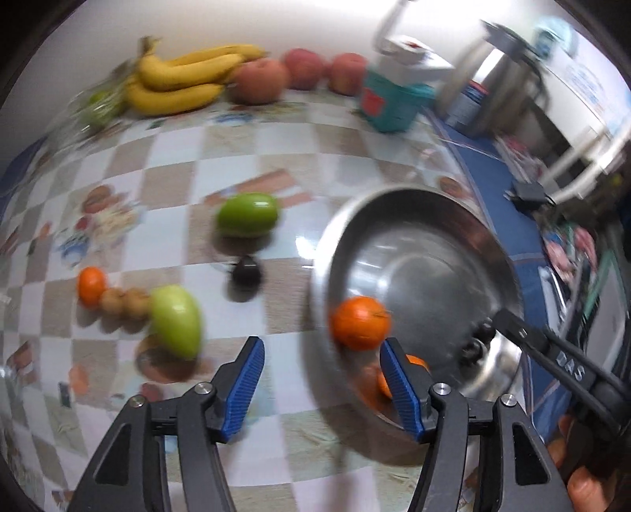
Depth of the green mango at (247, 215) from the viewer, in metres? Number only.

0.172

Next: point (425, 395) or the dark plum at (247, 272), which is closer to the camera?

point (425, 395)

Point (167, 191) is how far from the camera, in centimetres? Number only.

19.7

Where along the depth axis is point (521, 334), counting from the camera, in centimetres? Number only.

12.9

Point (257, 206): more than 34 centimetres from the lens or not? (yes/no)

No

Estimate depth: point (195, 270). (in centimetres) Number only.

18.0

